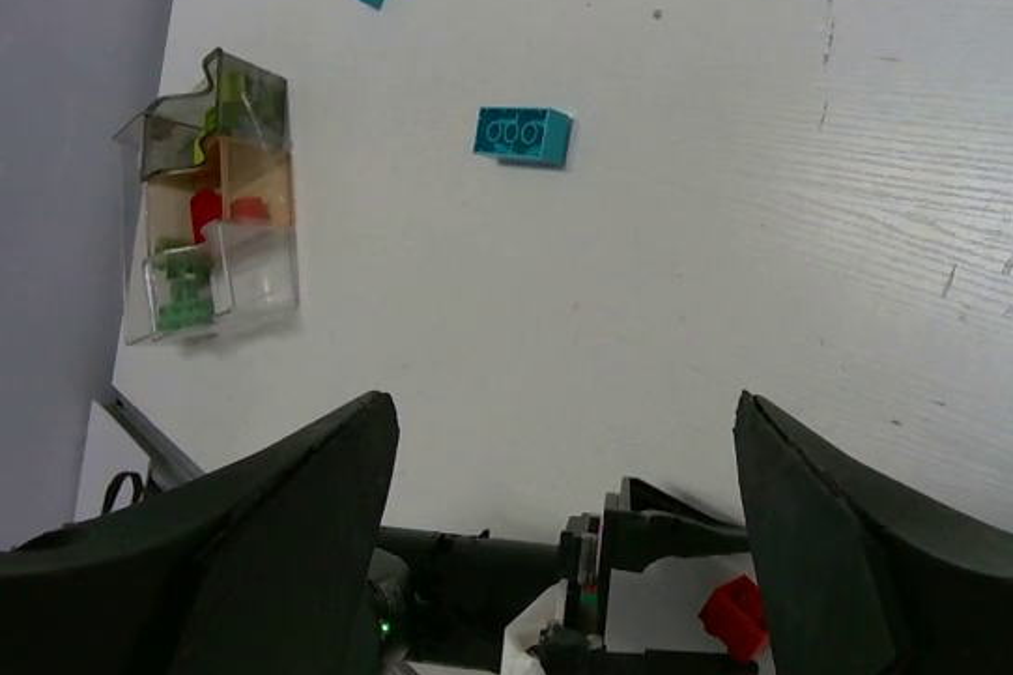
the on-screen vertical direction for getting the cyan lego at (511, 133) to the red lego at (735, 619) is down
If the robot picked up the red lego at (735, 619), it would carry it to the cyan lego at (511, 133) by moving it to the left in the frame.
